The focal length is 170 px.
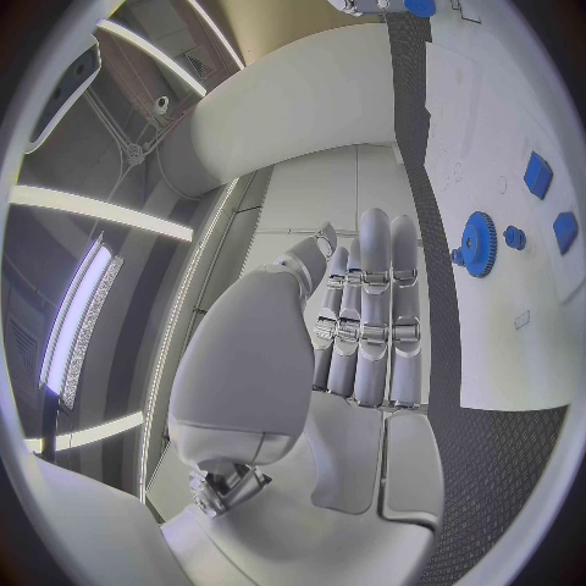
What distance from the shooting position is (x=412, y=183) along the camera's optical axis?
0.359 metres

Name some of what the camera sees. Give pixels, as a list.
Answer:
- board [488, 147]
- gear [475, 242]

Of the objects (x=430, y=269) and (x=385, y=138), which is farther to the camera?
(x=385, y=138)

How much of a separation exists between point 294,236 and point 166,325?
1302mm

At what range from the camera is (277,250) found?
128.0 cm

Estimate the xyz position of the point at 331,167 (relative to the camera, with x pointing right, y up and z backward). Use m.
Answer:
(0.322, 0.919, -1.322)

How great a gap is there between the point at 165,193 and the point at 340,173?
5.769ft

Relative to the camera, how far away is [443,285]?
230 millimetres

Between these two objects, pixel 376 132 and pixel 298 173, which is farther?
pixel 298 173

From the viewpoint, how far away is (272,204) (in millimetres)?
1449

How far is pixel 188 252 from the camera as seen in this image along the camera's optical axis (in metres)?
1.407

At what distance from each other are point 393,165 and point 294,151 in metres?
0.840

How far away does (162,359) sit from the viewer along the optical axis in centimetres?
120.4

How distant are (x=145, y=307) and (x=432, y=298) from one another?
2.131 m

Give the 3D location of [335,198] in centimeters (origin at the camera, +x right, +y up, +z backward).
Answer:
(31.4, 61.7, -122.6)

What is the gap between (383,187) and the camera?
109.7 cm

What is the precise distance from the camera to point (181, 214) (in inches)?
60.61

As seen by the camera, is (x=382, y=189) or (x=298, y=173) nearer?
(x=382, y=189)
